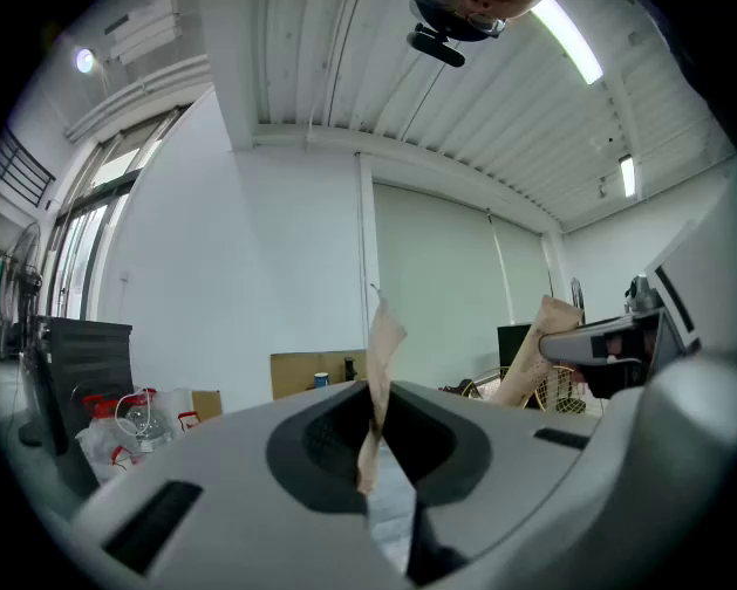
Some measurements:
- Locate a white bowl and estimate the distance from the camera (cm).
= no white bowl visible
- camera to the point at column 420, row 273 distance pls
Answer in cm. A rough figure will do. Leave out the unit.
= 147
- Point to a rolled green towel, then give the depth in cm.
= not in the image
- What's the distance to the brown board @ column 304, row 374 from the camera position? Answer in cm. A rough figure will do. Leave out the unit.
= 93
